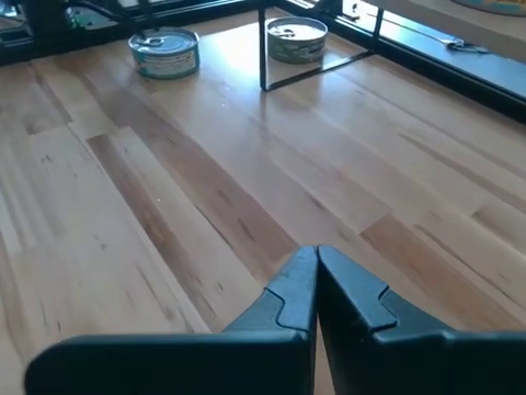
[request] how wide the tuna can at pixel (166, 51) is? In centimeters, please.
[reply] approx. 7.9 centimeters
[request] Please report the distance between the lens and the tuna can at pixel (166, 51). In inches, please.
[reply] approx. 17.0 inches
